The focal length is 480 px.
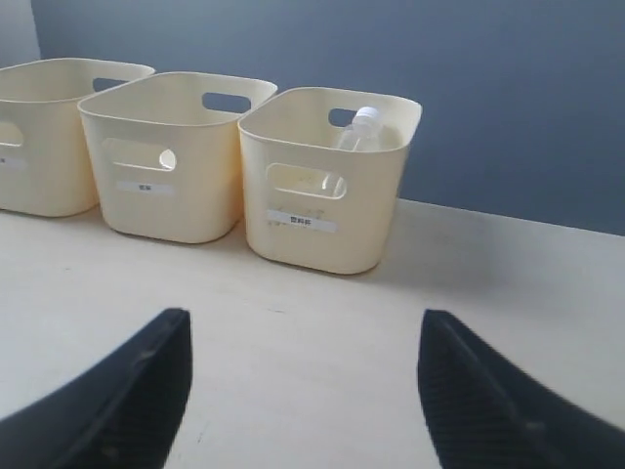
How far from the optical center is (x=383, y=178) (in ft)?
1.48

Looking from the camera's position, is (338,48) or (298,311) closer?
(298,311)

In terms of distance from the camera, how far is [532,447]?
66 mm

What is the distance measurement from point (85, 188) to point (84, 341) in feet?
0.79

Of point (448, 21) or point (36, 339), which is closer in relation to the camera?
point (36, 339)

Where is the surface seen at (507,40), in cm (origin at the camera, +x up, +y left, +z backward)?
(29.3, -33.2, -82.1)

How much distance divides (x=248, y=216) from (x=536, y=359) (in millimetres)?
300

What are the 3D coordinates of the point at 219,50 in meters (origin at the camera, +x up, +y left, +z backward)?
(0.340, 0.190, -1.005)

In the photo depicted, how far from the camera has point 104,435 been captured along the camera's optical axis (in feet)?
0.23

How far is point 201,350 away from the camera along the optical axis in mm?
395

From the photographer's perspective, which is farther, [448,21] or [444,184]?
[444,184]

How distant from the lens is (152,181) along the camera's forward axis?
0.50 meters

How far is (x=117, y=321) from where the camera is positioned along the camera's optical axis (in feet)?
1.38

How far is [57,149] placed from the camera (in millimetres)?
537

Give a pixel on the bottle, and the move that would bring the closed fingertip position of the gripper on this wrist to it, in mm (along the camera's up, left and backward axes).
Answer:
(358,129), offset (141, -63, -503)

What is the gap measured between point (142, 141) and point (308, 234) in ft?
0.62

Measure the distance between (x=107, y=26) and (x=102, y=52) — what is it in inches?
2.51

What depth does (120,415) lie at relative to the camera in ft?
0.25
